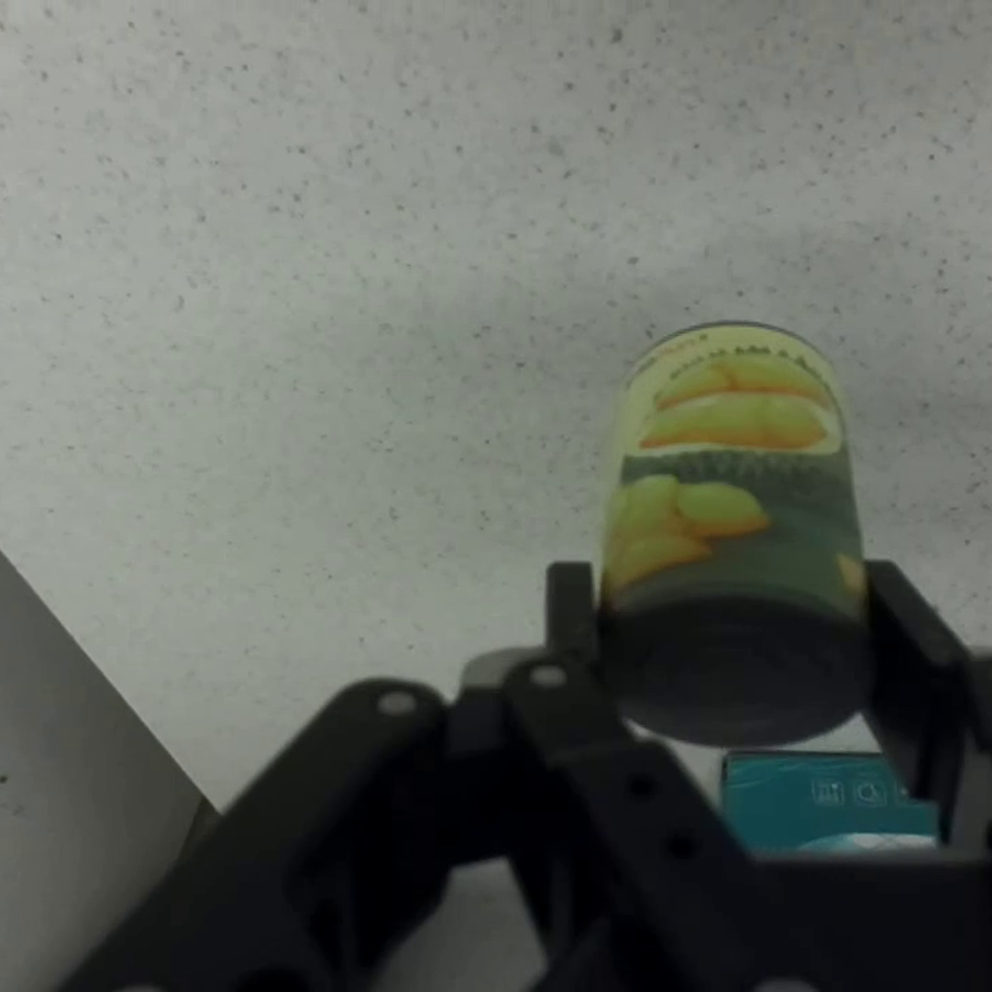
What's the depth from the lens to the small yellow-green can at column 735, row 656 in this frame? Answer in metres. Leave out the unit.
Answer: 0.150
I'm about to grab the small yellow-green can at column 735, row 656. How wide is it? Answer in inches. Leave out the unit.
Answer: 1.6
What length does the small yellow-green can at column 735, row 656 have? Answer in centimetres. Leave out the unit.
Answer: 7.6
